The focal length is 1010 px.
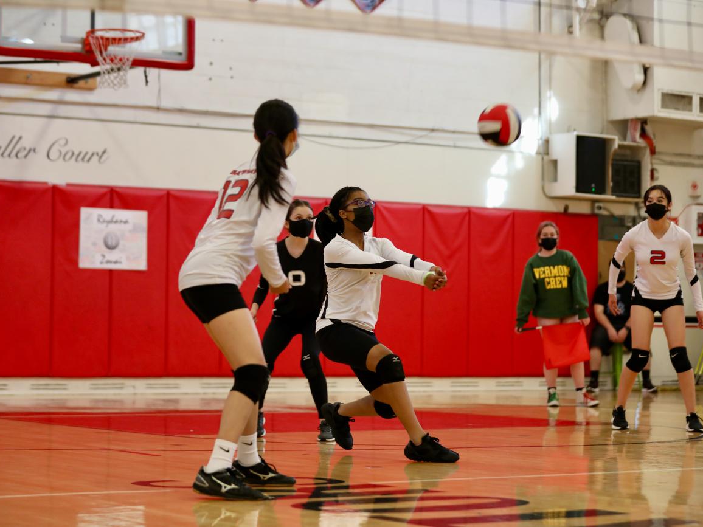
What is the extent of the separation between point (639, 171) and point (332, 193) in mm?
5620

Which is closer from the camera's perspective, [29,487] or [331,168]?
[29,487]

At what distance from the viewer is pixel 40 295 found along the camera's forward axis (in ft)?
43.1

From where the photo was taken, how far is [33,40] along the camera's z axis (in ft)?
36.2

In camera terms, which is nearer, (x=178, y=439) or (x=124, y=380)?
(x=178, y=439)

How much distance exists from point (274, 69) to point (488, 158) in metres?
3.81

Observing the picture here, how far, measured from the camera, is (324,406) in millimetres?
6488

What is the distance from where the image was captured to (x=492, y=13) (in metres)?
16.2

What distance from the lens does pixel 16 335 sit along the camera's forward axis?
12969mm

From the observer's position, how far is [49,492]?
439cm

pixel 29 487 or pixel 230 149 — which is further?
pixel 230 149

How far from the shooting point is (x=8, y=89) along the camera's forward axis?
13.0 m

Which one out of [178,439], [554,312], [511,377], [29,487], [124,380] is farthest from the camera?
[511,377]

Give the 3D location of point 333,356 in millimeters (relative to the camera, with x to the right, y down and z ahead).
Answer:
(-104, 541, 5895)

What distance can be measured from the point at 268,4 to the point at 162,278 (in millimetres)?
7013

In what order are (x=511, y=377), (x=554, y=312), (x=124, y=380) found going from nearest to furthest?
(x=554, y=312), (x=124, y=380), (x=511, y=377)

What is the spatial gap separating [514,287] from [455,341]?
52.9 inches

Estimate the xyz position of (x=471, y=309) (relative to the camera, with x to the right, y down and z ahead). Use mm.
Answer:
(1868, 709, 15773)

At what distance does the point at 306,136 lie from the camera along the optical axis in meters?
14.7

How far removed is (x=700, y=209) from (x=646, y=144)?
1542mm

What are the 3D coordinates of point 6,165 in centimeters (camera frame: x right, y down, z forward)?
(-443, -126, 1301)

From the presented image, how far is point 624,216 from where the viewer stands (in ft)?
56.4

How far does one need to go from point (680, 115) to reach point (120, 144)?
910 centimetres
